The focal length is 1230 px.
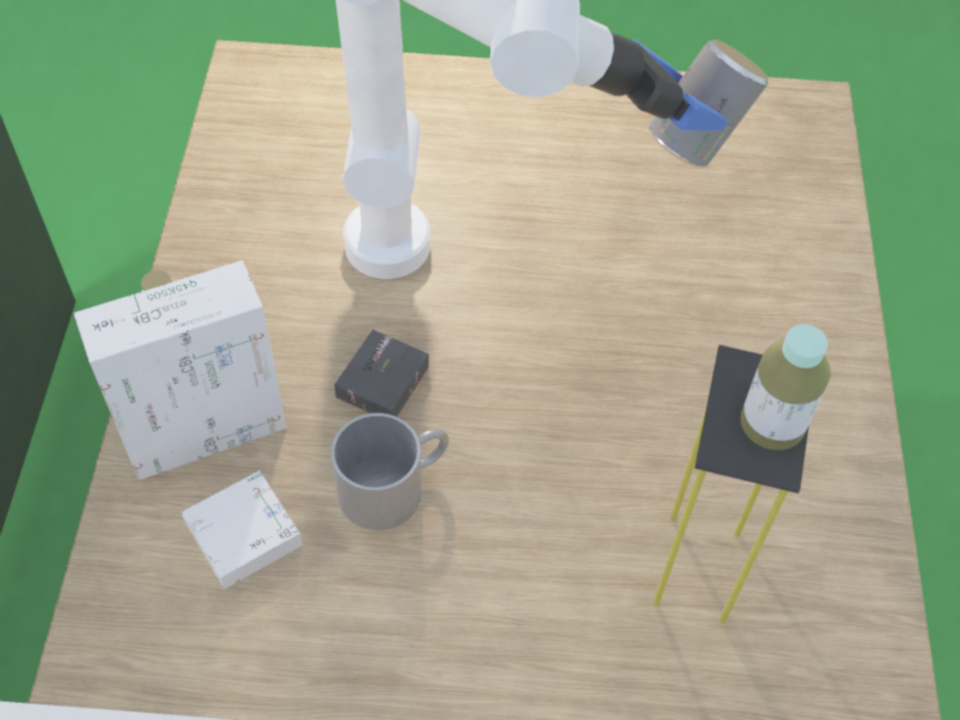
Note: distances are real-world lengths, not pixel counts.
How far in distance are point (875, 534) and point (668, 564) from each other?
0.265 metres

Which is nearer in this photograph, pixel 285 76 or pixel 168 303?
pixel 168 303

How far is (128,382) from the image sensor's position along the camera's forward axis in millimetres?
1149

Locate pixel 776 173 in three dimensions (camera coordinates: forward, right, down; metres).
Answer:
(1.552, 0.373, -0.234)

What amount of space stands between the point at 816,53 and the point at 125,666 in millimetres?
2027

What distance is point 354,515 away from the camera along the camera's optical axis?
124.3 centimetres

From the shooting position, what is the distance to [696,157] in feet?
4.098

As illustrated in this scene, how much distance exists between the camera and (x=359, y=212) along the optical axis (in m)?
1.452

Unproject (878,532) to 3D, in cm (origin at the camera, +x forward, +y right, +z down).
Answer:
(126.9, 41.0, 17.7)

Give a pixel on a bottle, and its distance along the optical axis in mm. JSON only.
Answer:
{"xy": [787, 389], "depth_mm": 918}

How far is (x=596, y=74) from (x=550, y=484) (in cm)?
42.6

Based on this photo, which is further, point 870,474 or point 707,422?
point 870,474

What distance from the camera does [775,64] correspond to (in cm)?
260.1

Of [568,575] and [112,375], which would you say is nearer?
[112,375]

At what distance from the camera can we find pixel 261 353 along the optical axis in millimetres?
1199

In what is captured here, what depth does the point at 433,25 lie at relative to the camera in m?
2.644

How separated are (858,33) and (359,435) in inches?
73.38

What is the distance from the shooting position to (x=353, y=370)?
133.4 centimetres

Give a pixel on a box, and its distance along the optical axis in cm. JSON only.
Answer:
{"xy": [185, 368], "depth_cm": 116.8}
